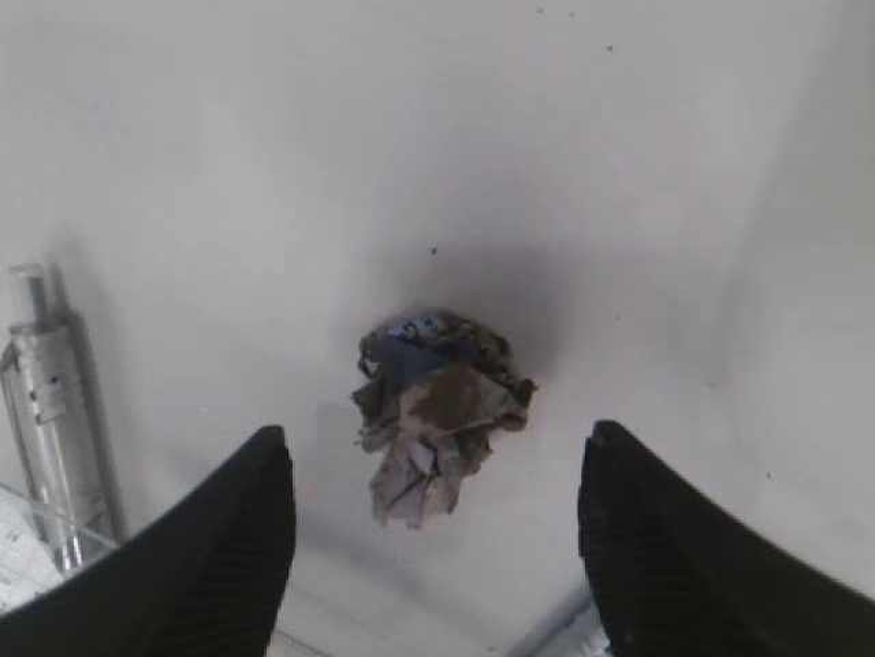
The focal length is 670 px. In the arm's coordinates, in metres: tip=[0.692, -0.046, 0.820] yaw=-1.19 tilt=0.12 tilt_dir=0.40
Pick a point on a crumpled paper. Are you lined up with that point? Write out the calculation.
Crumpled paper: at (438, 412)
Where the gripper would land: (433, 439)
Error right in the image ≈ 0.002 m
Error up in the image ≈ 0.005 m
Image right, in the arm's axes = (cos(yaw), sin(yaw)) = (cos(-1.19), sin(-1.19)) = (0.372, -0.928)
Image up, in the arm's axes = (-sin(yaw), cos(yaw)) = (0.928, 0.372)
Move = error right * image right + error up * image up = 0.002 * (0.372, -0.928) + 0.005 * (0.928, 0.372) = (0.005, 0.000) m
New position = tip + move = (0.692, -0.046) + (0.005, 0.000) = (0.697, -0.046) m
Length of the move = sqrt(0.005^2 + 0.000^2) = 0.005 m
Lined up (within 0.02 m)? 0.005 < 0.02, so yes
